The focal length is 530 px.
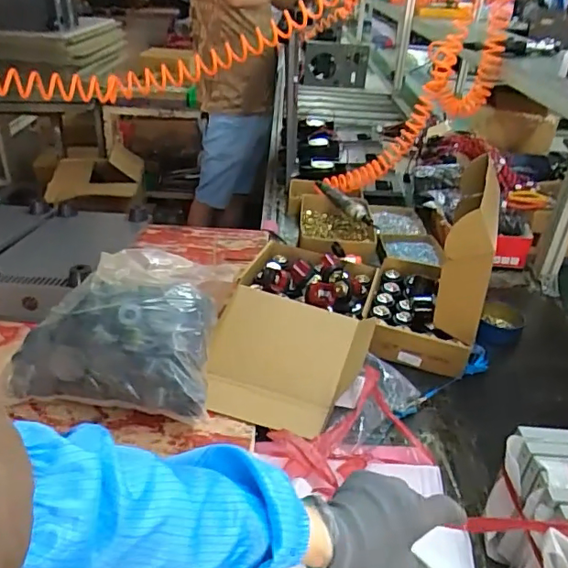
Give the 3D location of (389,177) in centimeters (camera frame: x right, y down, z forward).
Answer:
(37.8, -38.1, 188.1)

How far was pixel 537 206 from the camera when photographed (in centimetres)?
137.9

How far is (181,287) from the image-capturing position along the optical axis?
32.72 inches

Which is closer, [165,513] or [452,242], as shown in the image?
[165,513]

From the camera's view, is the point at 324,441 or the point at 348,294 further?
the point at 348,294

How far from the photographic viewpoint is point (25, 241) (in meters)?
1.37

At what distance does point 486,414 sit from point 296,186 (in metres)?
0.95

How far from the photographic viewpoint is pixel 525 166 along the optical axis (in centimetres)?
174.2

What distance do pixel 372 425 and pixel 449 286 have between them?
0.26 metres

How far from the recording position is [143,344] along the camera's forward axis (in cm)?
74.4

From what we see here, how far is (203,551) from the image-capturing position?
1.175 feet

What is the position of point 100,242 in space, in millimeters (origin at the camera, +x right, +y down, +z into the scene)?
(-473, -107, 1356)

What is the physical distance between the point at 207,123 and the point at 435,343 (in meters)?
1.59

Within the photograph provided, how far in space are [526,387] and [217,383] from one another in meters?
0.56

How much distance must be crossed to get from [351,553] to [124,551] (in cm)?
20.5

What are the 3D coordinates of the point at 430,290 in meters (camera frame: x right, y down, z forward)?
(0.284, 0.013, 1.024)

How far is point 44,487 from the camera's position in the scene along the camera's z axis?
28.2 cm

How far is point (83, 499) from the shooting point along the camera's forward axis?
0.940 ft

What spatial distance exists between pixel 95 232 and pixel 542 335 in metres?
1.08

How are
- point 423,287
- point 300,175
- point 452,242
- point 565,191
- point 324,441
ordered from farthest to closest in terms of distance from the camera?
point 300,175 → point 565,191 → point 423,287 → point 452,242 → point 324,441

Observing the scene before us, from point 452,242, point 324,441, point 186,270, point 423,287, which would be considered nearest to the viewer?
point 324,441

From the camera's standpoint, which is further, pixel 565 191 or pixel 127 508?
pixel 565 191

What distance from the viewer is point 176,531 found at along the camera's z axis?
34.6cm
